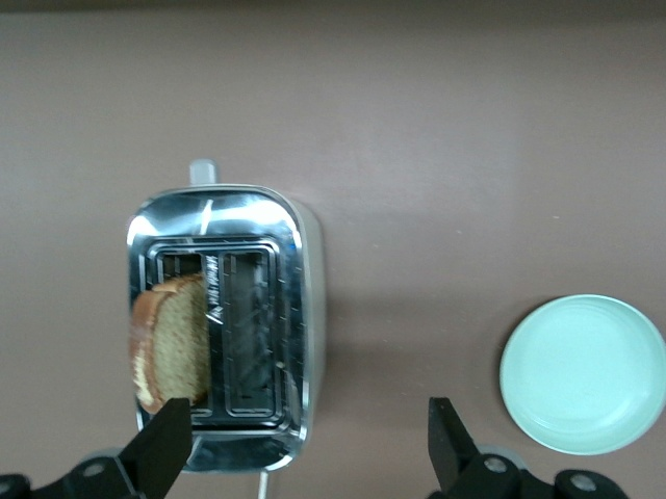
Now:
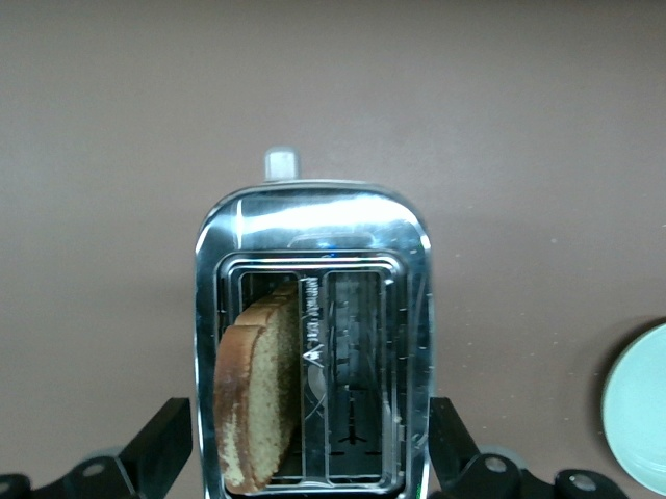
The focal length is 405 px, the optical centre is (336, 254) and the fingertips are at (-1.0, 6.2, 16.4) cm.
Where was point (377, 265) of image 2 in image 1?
[259, 247]
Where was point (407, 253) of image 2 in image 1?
[281, 237]
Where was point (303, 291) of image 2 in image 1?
[205, 267]
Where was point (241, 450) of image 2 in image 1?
[148, 377]
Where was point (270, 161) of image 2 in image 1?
[194, 170]
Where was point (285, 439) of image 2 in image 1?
[204, 383]
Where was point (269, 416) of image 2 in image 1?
[181, 360]
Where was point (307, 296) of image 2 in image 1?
[208, 270]
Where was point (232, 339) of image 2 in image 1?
[144, 298]
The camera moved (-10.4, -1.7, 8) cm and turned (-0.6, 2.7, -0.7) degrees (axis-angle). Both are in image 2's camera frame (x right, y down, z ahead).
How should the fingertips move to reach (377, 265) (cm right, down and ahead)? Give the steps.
Same point in image 1: (259, 247)
Lens distortion: small
Without the rotation = (259, 247) rotated by (0.6, -2.7, 0.7) degrees = (239, 242)
Disparity in x = 239 - 377 = -138 px
Pixels from centre = 239 - 336 = -97 px
Depth = (focal length * move right - pixels from centre * move ahead) / disparity = (405 * (-10.4) - (-97) * 8) / (-138) = (-4212 - (-776)) / (-138) = -3436 / (-138) = 24.9 cm
Right of the camera = (x - centre x) * depth / focal length = (377 - 336) * 24.9 / 405 = 2.5 cm
Down from the camera = (y - centre y) * depth / focal length = (265 - 254) * 24.9 / 405 = 0.7 cm
From the fingertips = (right, down, depth) - fingertips = (2.5, 0.7, 24.9) - (-1.0, 6.2, 16.4) = (3.5, -5.5, 8.5) cm
Would closing now pinch that exact spot? no
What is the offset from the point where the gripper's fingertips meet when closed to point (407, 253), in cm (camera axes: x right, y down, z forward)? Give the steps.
Same point in image 1: (281, 237)
Lens distortion: small
Without the rotation = (281, 237) rotated by (0.6, -2.7, 0.7) degrees = (262, 232)
Disparity in x = 262 - 407 = -145 px
Pixels from centre = 262 - 336 = -74 px
Depth = (focal length * move right - pixels from centre * move ahead) / disparity = (405 * (-10.4) - (-74) * 8) / (-145) = (-4212 - (-592)) / (-145) = -3620 / (-145) = 25.0 cm
Right of the camera = (x - centre x) * depth / focal length = (407 - 336) * 25.0 / 405 = 4.4 cm
Down from the camera = (y - centre y) * depth / focal length = (253 - 254) * 25.0 / 405 = -0.1 cm
From the fingertips = (right, down, depth) - fingertips = (4.4, -0.1, 25.0) - (-1.0, 6.2, 16.4) = (5.4, -6.3, 8.6) cm
Would closing now pinch that exact spot? no
